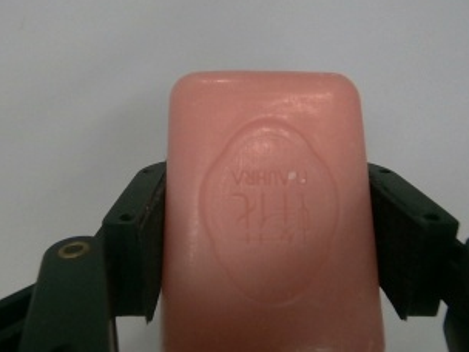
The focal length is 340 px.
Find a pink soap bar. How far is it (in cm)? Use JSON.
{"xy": [270, 286], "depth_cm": 7.5}
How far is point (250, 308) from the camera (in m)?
0.074
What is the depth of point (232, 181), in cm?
7.9
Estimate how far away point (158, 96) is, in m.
0.158
